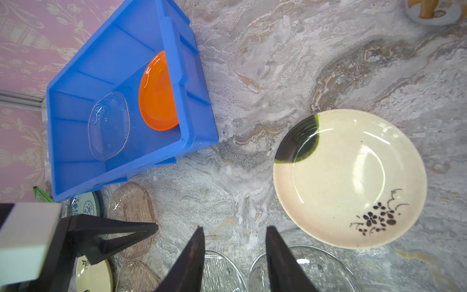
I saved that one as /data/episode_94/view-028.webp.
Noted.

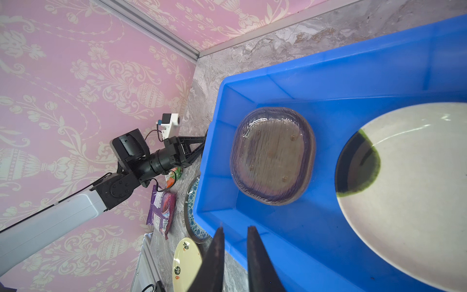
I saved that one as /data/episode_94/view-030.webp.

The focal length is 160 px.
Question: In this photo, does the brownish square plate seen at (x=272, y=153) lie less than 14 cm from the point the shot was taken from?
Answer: no

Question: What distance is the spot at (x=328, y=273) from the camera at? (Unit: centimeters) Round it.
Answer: ~21 cm

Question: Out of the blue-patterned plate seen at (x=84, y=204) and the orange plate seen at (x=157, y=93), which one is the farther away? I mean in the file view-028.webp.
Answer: the blue-patterned plate

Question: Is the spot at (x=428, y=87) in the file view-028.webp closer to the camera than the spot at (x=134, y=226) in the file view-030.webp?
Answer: yes

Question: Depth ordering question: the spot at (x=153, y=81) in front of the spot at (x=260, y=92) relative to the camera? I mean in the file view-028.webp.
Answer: no

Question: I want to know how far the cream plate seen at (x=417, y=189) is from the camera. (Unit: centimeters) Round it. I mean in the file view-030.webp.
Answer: ~16 cm

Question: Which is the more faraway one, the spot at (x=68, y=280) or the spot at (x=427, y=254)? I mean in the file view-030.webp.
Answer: the spot at (x=68, y=280)

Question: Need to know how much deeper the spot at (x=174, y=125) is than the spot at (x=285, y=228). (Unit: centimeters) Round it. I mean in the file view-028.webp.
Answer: ~6 cm

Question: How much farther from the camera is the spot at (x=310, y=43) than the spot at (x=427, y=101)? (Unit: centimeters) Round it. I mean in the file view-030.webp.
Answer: ~12 cm

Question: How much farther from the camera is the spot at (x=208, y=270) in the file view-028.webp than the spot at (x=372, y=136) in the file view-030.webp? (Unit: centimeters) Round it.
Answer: 9 cm

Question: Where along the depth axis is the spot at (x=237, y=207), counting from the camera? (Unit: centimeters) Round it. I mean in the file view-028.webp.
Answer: ~27 cm

